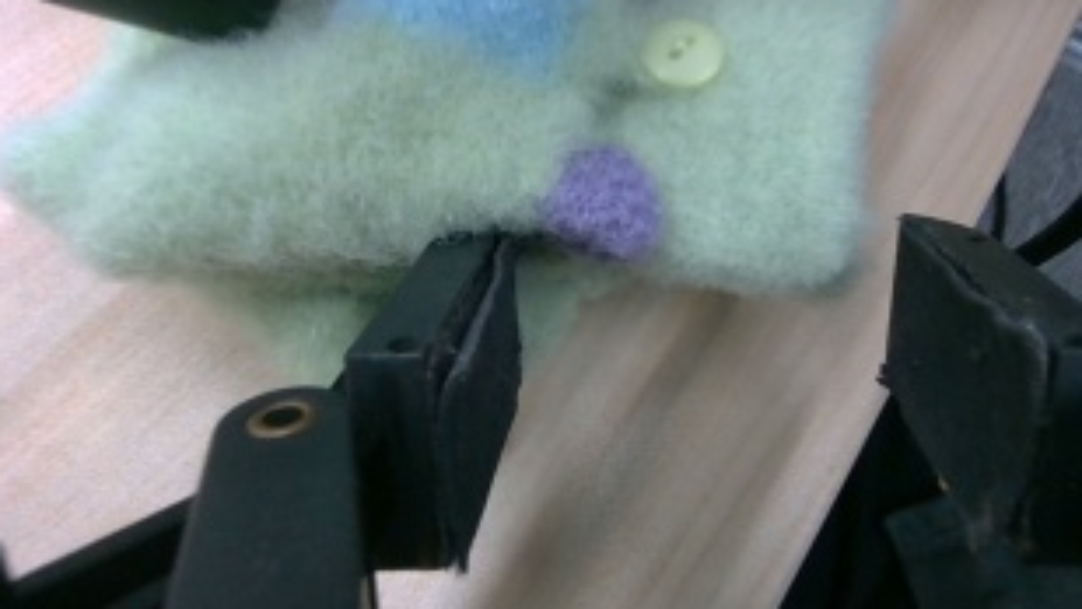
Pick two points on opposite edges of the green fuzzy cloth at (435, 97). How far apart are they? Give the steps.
Real span ≈ 9.4 cm
Opposite edges: (98, 64), (861, 139)
Span in the image = sqrt((861 - 98)^2 + (139 - 64)^2) = 767 px
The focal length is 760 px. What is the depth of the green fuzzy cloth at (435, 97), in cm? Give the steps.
Depth = focal length * real span / span in the image = 760 * 9.4 / 767 = 9.3 cm
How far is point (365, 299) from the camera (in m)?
0.10
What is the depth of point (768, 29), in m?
0.11
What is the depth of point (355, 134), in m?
0.09
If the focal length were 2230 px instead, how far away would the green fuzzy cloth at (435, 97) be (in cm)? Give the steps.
Depth = focal length * real span / span in the image = 2230 * 9.4 / 767 = 27.3 cm
